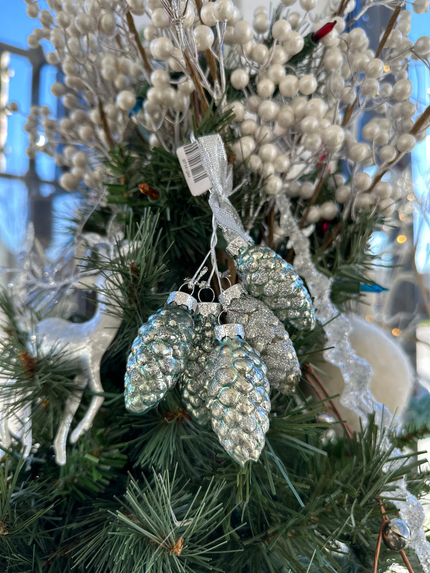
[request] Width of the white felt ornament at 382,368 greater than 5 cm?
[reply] Yes.
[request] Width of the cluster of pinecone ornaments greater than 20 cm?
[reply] No.
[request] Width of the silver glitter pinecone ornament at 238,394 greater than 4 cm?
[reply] No.
